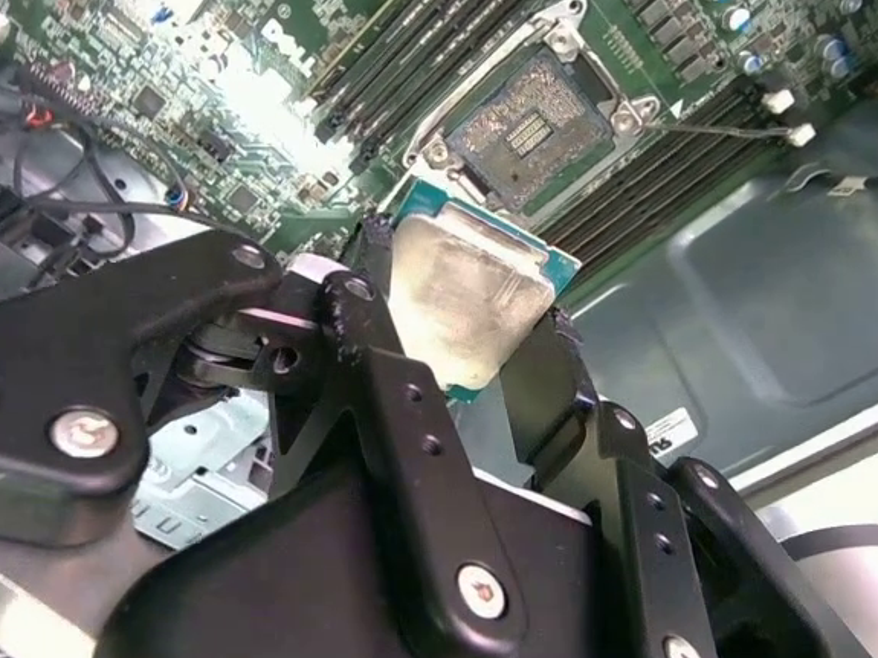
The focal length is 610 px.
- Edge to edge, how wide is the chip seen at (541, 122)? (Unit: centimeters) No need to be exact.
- ~6cm
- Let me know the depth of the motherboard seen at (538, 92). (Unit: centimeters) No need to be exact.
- ~26cm
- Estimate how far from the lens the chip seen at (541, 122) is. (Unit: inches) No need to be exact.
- ~11in
